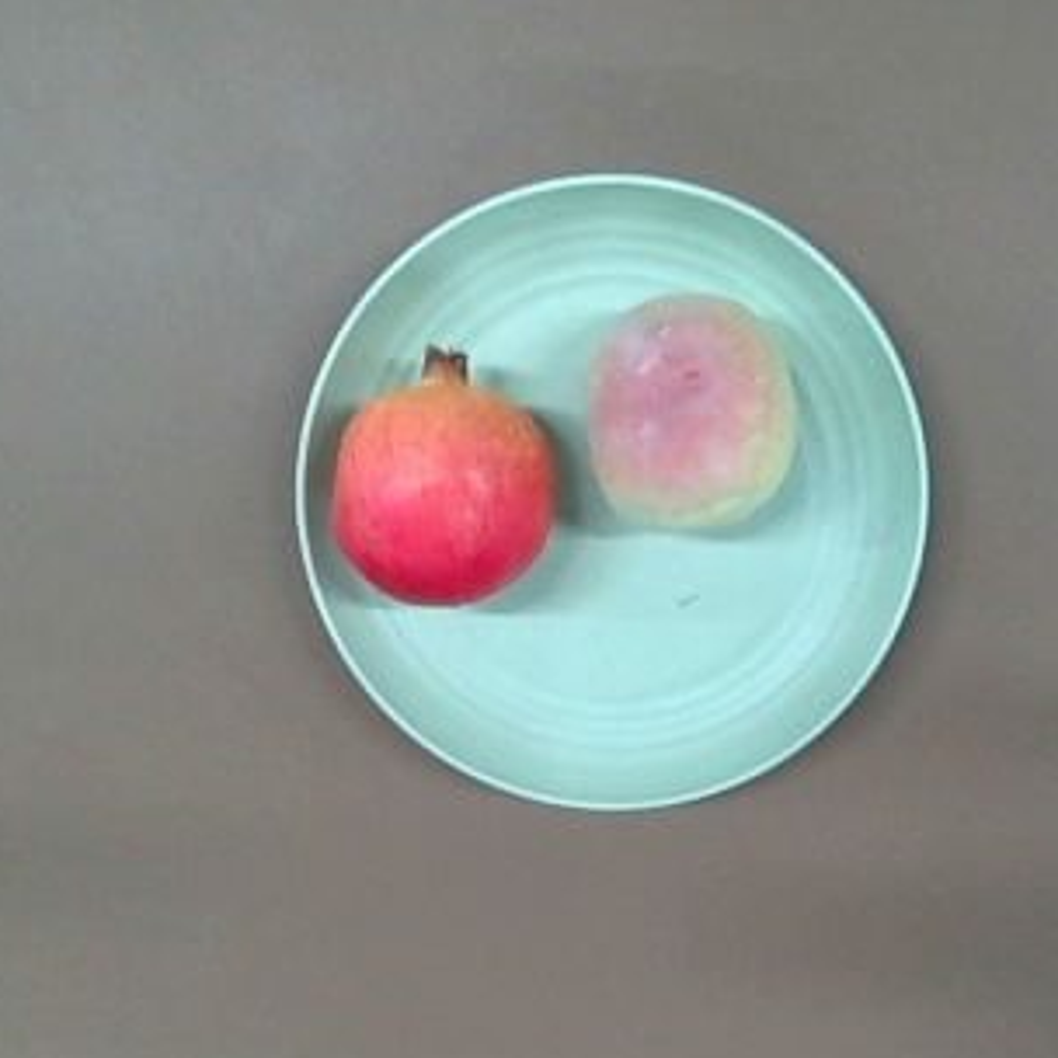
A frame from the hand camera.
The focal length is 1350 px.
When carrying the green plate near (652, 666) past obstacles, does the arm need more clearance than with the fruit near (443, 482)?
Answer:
Yes.
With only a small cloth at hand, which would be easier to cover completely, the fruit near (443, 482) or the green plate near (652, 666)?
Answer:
The fruit.
